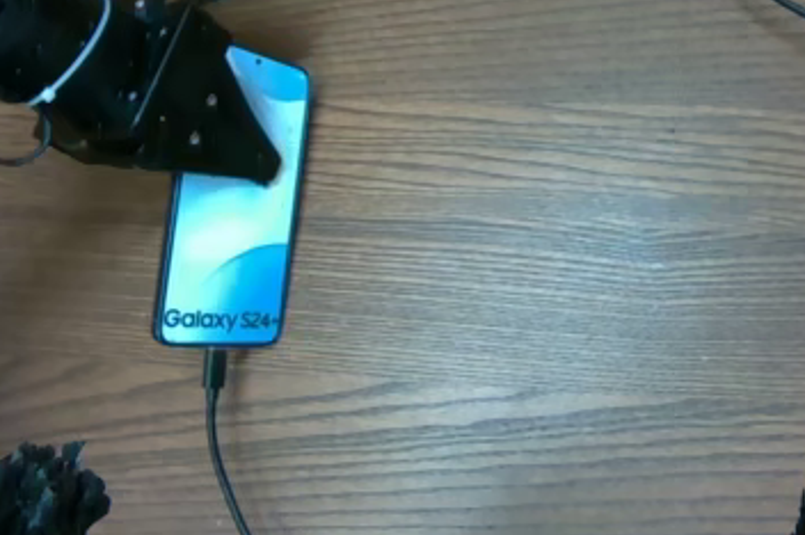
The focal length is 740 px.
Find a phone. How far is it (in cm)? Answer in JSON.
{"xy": [234, 213], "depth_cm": 40.0}
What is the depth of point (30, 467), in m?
0.085
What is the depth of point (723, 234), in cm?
40.4
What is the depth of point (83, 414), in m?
0.423
